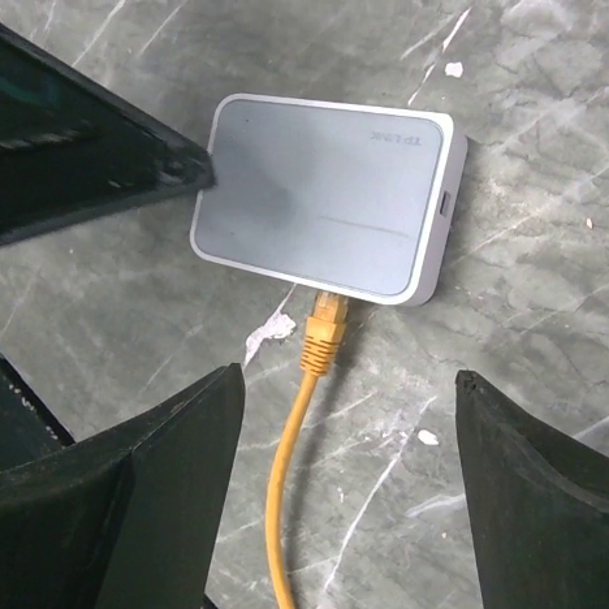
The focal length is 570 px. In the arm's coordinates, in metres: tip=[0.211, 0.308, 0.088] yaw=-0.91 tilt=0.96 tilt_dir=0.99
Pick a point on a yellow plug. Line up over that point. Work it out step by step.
Yellow plug: at (325, 332)
Going straight down, the gripper lands at: (438, 361)
Gap right in the image ≈ -0.038 m
Gap up in the image ≈ 0.011 m
Image right, in the arm's axes = (cos(yaw), sin(yaw)) = (cos(-0.91), sin(-0.91)) = (0.614, -0.790)
Image up, in the arm's axes = (-sin(yaw), cos(yaw)) = (0.790, 0.614)
Move = gap right × image right + gap up × image up = -0.038 × (0.614, -0.790) + 0.011 × (0.790, 0.614) = (-0.015, 0.037) m
Target = tip + move = (0.211, 0.308) + (-0.015, 0.037) = (0.196, 0.345) m
Distance to move = √((-0.015)² + 0.037²) = 0.040 m
Lined up to begin with (within 0.02 m)? 0.040 ≥ 0.02, so no
